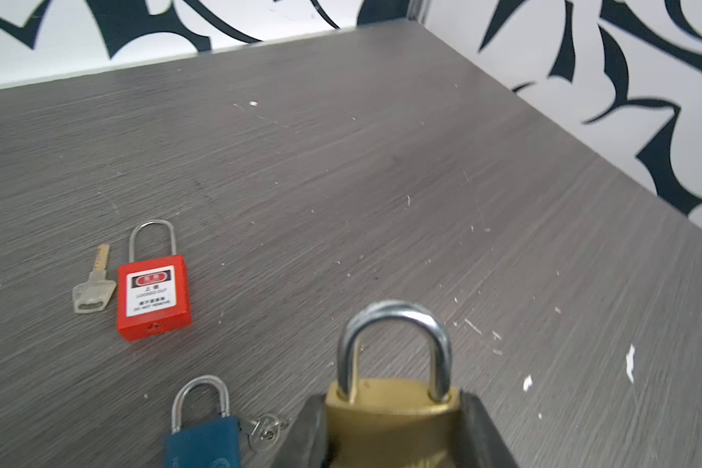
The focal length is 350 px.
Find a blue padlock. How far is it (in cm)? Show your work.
Position in the image: (203, 447)
Endpoints: (165, 444), (238, 444)
Span in pixels = 238 - 165 = 73 px
Physical span: about 3.9 cm
Distance = focal length * physical span / span in pixels = 350 * 3.9 / 73 = 18.7 cm
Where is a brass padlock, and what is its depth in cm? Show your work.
Position in the image: (392, 417)
Endpoints: (326, 396), (459, 396)
Span in pixels = 459 - 326 = 133 px
Physical span: about 3.5 cm
Distance = focal length * physical span / span in pixels = 350 * 3.5 / 133 = 9.2 cm
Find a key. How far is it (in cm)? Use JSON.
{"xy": [90, 294], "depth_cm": 23.8}
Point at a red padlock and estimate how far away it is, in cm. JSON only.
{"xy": [152, 305], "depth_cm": 22.6}
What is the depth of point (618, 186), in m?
0.484
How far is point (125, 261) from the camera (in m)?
0.259
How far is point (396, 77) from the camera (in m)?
0.521
